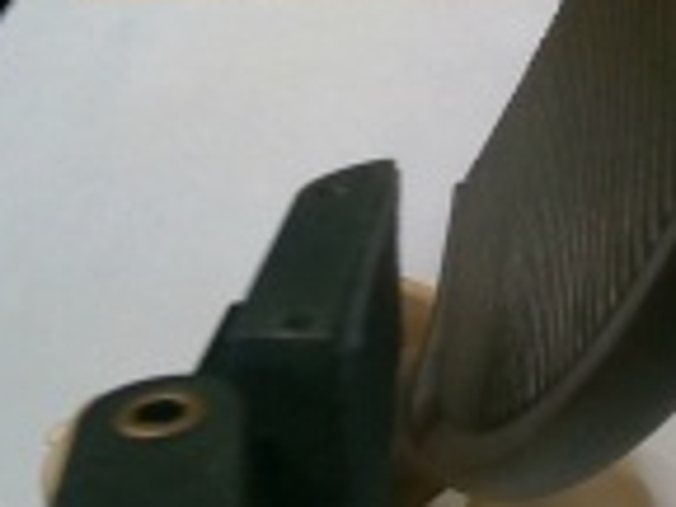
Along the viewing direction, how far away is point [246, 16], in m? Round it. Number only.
0.43
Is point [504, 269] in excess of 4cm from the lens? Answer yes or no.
Yes.
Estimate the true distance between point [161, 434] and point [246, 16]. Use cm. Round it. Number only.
37
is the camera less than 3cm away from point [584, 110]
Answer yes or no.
No.
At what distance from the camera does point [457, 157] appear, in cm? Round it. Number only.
31
